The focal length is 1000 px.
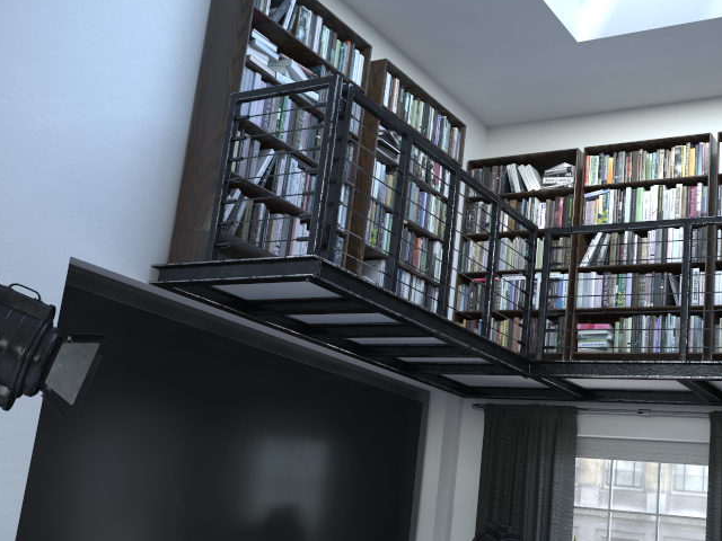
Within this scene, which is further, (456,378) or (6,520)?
(456,378)

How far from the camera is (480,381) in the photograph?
6.85 meters

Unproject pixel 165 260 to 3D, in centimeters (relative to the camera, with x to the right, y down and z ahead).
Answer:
(-93, -5, 476)

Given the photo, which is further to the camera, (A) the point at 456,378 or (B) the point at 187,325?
(A) the point at 456,378

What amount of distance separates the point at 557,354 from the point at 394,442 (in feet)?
4.03

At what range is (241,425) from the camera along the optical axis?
5340mm

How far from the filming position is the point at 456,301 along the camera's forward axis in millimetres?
7112

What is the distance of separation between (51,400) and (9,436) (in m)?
0.34

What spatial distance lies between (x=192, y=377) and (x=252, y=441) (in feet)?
1.93

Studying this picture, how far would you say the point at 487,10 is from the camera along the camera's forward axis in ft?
19.7

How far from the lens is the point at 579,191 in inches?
271

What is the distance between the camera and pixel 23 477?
4044 millimetres

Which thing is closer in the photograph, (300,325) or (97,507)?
(97,507)

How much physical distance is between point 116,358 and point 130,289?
34cm

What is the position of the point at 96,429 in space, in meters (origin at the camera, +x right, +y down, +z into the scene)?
(-1.19, 0.72, 4.52)

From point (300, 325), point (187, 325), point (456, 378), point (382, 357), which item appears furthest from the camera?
point (456, 378)

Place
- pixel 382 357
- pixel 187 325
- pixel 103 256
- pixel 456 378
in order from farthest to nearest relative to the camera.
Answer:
pixel 456 378, pixel 382 357, pixel 187 325, pixel 103 256

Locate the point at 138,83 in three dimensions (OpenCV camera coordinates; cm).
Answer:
(-103, -87, 466)

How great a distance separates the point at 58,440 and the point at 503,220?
3.78 m

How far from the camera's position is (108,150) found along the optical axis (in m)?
4.50

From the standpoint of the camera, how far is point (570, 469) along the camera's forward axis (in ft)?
21.4

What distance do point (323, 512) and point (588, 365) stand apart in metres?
1.78

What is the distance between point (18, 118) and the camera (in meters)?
4.10
